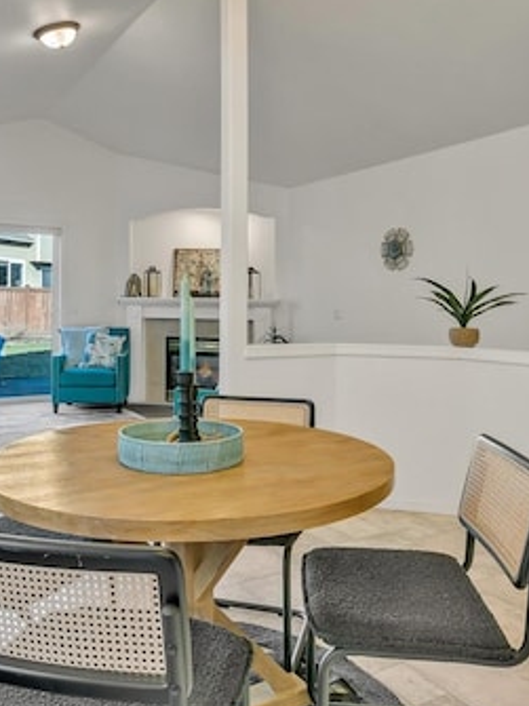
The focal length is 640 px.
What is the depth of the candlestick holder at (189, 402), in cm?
149.8
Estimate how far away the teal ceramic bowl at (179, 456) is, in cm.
141.1
